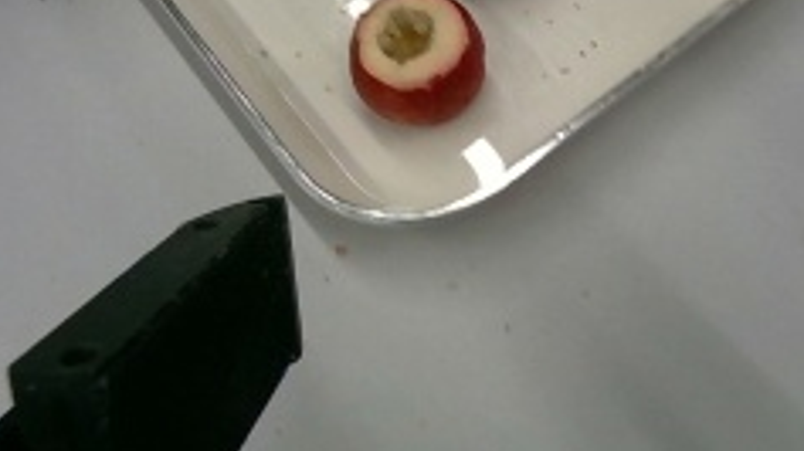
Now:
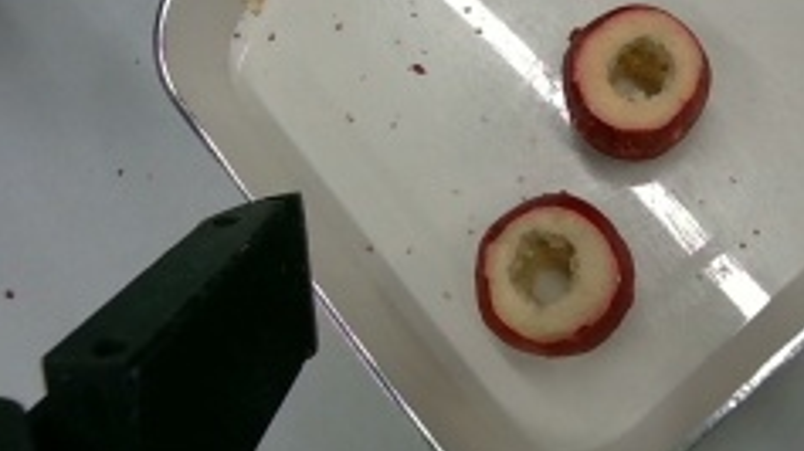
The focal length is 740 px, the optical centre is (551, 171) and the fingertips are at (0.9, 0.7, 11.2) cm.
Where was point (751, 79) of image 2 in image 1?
out of view
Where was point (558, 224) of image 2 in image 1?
[421, 2]
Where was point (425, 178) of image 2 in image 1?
[318, 1]
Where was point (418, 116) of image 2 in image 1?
out of view
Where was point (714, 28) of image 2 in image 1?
out of view
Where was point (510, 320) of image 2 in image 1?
[375, 71]
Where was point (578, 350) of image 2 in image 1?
[434, 118]
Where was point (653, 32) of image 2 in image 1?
out of view
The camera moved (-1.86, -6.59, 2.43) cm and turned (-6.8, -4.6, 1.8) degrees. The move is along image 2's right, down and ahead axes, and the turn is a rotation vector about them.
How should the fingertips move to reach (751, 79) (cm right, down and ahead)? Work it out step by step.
Match in image 1: out of view, so can't triangulate
Estimated depth: about 16.2 cm
Right of the camera = (x - centre x) * depth / focal length = (751 - 551) * 16.2 / 740 = 4.4 cm
Down from the camera = (y - centre y) * depth / focal length = (79 - 171) * 16.2 / 740 = -2.0 cm
Offset = (right, down, depth) - fingertips = (4.4, -2.0, 16.2) - (0.9, 0.7, 11.2) = (3.5, -2.7, 5.0) cm
Would the fingertips close on that exact spot? no
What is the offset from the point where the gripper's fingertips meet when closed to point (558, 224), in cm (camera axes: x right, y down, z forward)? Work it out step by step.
Match in image 1: (421, 2)
Lens distortion: small
Without the rotation = (421, 2) rotated by (6.8, 4.6, -1.8) degrees = (471, -88)
Parallax in y = -88 - 224 = -312 px
Pixels from centre = -88 - 171 = -259 px
Depth = (focal length * move down - pixels from centre * move ahead) / parallax = (740 * (-6.59) - (-259) * 2.43) / (-312) = (-4876.6 - (-629.37)) / (-312) = -4247.23 / (-312) = 13.6 cm
Right of the camera = (x - centre x) * depth / focal length = (558 - 551) * 13.6 / 740 = 0.1 cm
Down from the camera = (y - centre y) * depth / focal length = (224 - 171) * 13.6 / 740 = 1.0 cm
Offset = (right, down, depth) - fingertips = (0.1, 1.0, 13.6) - (0.9, 0.7, 11.2) = (-0.8, 0.3, 2.4) cm
Would the fingertips close on that exact spot? no
